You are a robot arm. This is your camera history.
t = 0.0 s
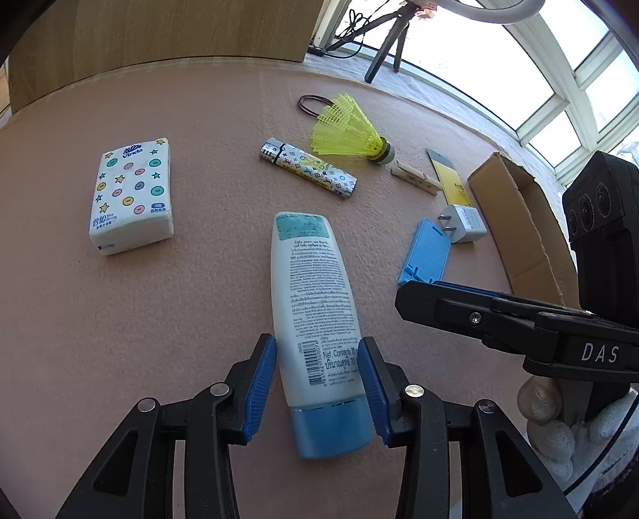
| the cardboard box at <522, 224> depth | 223 mm |
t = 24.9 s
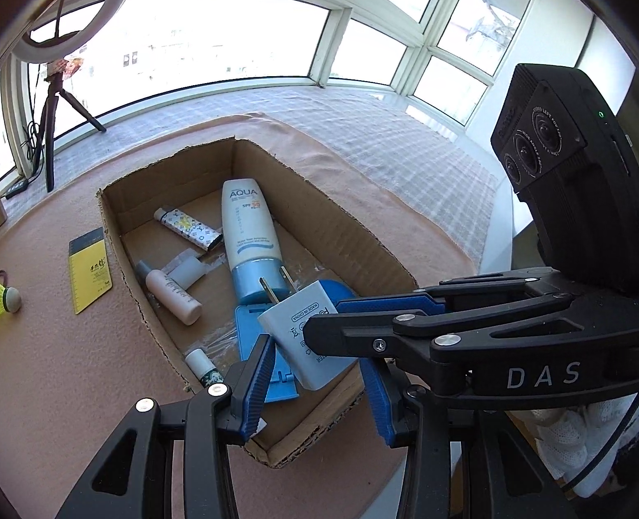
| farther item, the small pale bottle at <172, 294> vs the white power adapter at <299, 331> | the small pale bottle |
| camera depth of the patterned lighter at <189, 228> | 217 mm |
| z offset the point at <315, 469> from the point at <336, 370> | 24 mm |
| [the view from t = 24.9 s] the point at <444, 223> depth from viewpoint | 392 mm |
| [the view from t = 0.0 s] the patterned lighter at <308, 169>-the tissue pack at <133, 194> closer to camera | the tissue pack |
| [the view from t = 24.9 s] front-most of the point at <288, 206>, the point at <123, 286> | the point at <123, 286> |
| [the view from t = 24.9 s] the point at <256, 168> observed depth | 259 mm |
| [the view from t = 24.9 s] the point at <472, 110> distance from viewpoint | 1043 mm |
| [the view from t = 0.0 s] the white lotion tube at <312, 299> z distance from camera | 130 mm |
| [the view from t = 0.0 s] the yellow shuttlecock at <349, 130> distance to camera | 181 mm |
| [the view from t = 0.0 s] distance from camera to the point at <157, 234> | 129 mm |
